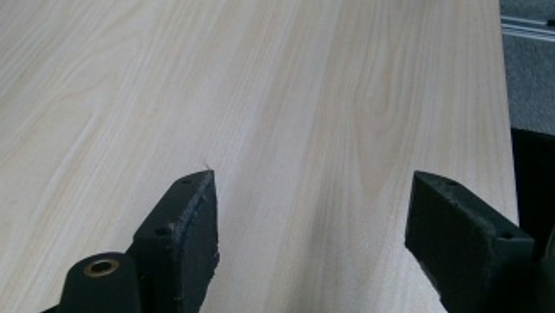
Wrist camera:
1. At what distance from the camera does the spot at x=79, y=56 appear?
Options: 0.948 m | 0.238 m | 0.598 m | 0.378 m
0.238 m
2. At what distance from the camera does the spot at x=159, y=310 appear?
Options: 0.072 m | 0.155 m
0.072 m
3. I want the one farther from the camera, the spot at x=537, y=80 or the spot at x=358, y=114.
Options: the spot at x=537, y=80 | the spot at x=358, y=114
the spot at x=537, y=80
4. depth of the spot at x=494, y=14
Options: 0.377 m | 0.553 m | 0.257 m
0.257 m
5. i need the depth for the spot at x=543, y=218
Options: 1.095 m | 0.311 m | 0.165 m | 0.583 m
0.311 m
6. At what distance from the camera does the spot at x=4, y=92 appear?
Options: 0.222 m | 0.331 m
0.222 m
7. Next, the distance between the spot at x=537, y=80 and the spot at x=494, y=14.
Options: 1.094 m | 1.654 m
1.094 m
